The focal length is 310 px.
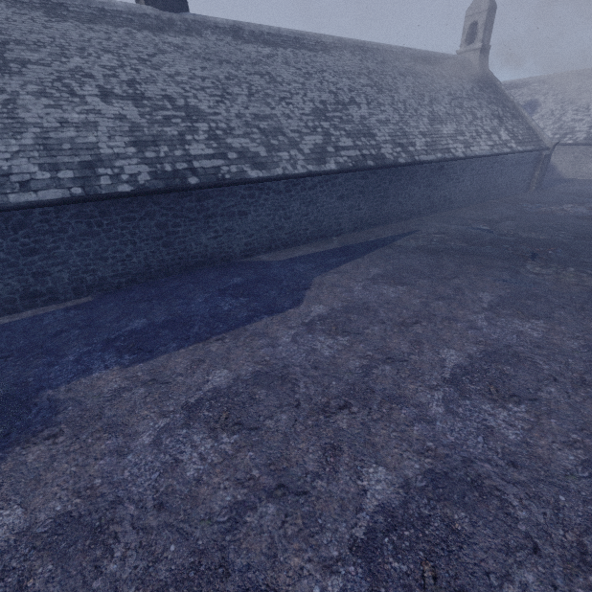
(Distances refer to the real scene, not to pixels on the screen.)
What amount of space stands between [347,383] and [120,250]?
801 cm

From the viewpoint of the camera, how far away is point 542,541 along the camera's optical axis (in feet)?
11.1

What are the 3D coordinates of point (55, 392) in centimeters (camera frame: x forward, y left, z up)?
(572, 453, -181)

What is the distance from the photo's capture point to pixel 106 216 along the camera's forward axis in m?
8.94

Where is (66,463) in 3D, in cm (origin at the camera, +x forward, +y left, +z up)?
(441, 334, -243)

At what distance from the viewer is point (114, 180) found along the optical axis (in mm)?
8864

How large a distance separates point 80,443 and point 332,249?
10.2 m

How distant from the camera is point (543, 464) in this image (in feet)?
13.7

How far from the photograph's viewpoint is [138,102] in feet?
34.2

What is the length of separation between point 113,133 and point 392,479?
37.8ft

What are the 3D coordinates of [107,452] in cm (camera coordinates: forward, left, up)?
(454, 282, -234)

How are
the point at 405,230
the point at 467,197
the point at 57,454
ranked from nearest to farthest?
the point at 57,454, the point at 405,230, the point at 467,197

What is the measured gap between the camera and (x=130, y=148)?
9.49m

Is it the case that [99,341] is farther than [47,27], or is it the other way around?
[47,27]

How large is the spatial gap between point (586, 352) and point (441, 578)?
18.7 ft

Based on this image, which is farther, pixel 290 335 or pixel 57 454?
pixel 290 335

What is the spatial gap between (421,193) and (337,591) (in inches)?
671

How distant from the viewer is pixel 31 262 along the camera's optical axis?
27.4 ft

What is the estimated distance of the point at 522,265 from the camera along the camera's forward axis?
409 inches

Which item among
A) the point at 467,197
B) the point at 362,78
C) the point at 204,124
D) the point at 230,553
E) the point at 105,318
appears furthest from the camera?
the point at 467,197

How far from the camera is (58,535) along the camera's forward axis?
3585 millimetres

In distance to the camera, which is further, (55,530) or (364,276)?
(364,276)

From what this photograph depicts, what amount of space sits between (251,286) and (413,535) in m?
7.37
